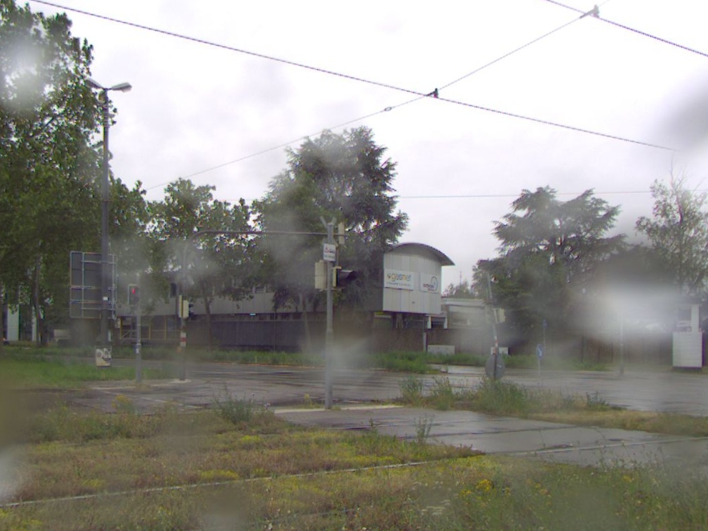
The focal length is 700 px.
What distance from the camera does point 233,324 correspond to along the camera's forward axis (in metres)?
70.8

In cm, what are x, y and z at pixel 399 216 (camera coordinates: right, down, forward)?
(339, -364, 5800)

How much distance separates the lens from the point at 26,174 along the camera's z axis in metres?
30.6

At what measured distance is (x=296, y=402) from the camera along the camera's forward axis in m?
14.4

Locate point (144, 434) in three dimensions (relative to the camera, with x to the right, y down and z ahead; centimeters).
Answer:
(-286, 222, 919)

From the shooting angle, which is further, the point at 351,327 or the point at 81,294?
the point at 351,327

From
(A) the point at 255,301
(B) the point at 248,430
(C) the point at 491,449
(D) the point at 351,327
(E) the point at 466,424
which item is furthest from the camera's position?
(A) the point at 255,301

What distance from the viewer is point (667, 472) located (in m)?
6.49

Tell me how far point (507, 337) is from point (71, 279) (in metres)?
37.5

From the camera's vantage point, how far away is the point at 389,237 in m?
58.4

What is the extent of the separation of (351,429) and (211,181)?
4896cm

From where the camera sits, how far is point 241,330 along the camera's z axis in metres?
70.0

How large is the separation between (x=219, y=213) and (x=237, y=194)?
14.3ft

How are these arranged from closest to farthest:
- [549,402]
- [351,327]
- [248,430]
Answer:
[248,430]
[549,402]
[351,327]

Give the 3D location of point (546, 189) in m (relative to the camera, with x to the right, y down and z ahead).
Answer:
(20.43, -7.69, 81.86)

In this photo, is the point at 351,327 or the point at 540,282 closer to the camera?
the point at 540,282

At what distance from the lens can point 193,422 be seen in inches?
422

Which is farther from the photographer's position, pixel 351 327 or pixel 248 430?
pixel 351 327

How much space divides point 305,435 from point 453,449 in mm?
1901

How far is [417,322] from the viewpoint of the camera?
58114mm

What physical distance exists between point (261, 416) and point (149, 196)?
49.2m

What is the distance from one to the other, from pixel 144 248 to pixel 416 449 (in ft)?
198

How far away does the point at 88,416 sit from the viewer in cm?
1008
